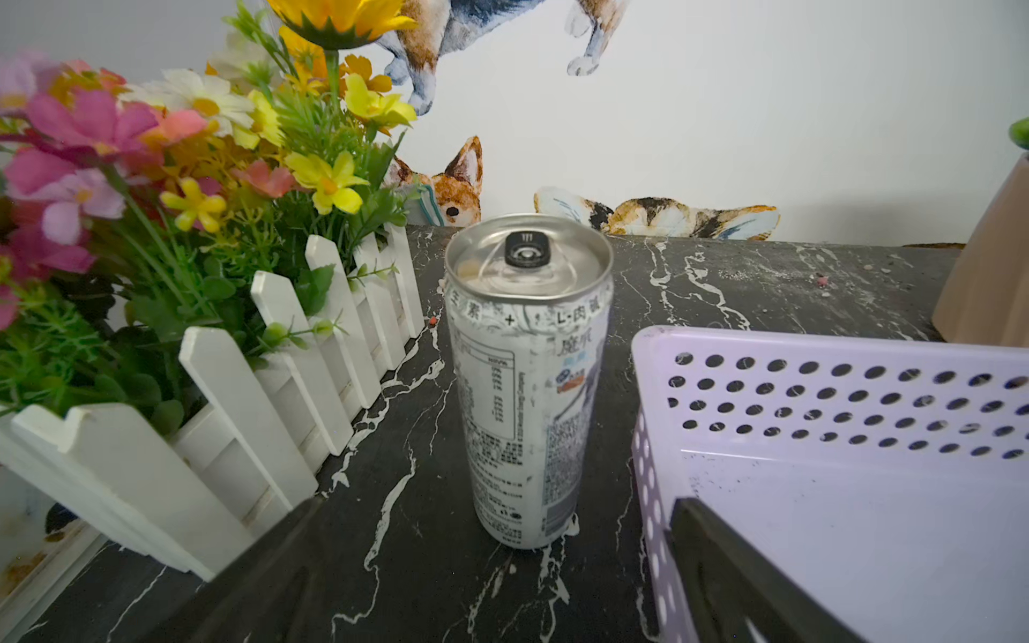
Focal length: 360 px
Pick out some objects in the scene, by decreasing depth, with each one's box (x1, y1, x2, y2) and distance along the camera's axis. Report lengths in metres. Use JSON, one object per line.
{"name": "purple plastic basket", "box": [632, 326, 1029, 643], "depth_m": 0.200}
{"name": "white picket fence planter", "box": [0, 225, 424, 580], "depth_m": 0.140}
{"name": "artificial flower bouquet", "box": [0, 0, 415, 436], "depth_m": 0.117}
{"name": "white beverage can", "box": [445, 215, 613, 549], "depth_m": 0.100}

